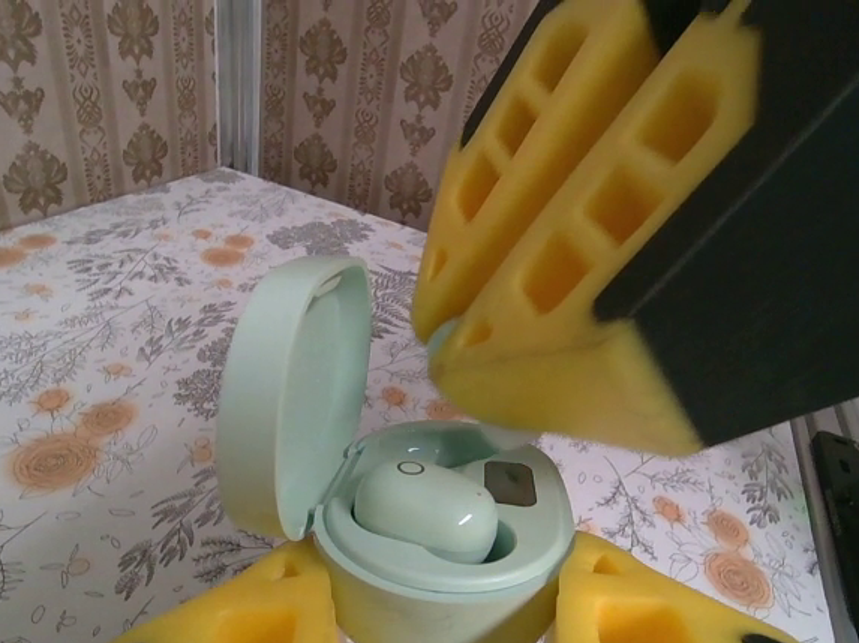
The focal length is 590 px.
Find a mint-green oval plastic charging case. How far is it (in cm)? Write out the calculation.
Position in the image: (432, 615)
Edges: (237, 328), (535, 640)
Size in the image = sqrt((535 - 237)^2 + (640 - 328)^2) = 431 px
Physical size ≈ 5.7 cm
Depth = focal length * physical size / size in the image = 590 * 5.7 / 431 = 7.8 cm
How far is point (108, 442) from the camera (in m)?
0.344
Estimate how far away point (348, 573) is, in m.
0.076
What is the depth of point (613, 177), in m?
0.073
